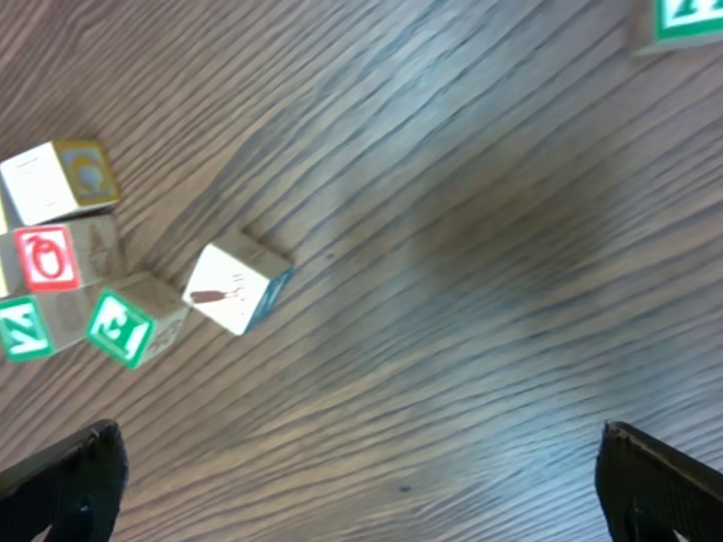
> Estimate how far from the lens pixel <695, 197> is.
It's about 18.1 cm away.
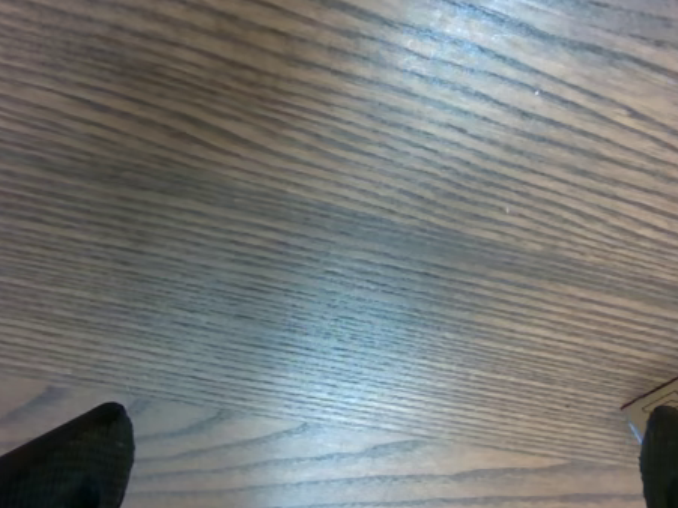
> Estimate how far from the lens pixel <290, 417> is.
It's about 19.6 cm away.
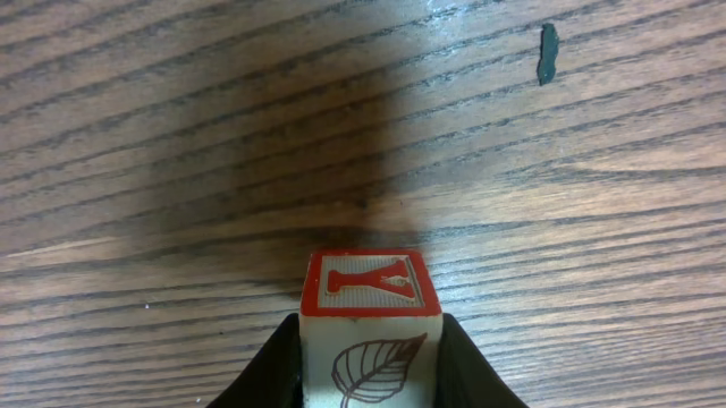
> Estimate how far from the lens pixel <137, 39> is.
It's about 8.2 cm away.
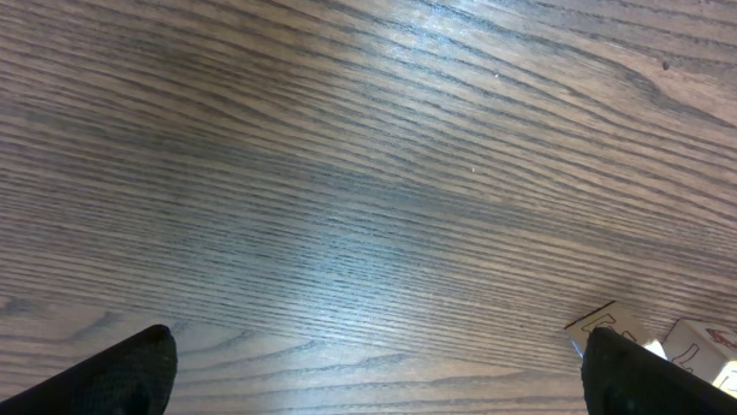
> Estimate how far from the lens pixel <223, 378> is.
It's about 20.1 cm away.
